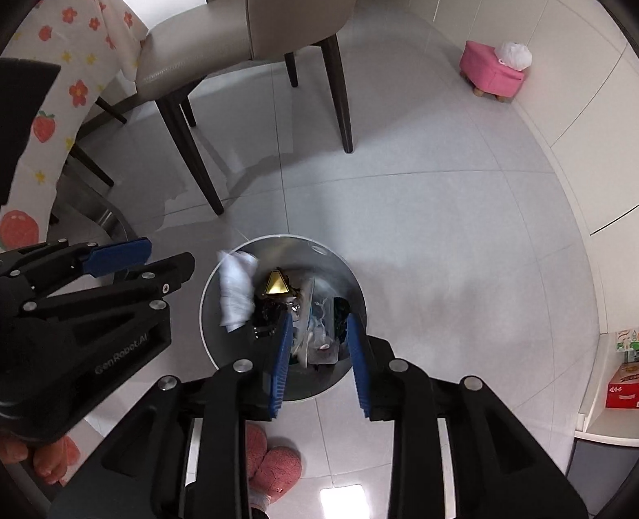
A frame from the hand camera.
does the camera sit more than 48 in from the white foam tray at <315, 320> no
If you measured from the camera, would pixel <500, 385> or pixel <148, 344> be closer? It looks like pixel <148, 344> is nearer.
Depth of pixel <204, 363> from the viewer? I'd estimate 21.7 in.
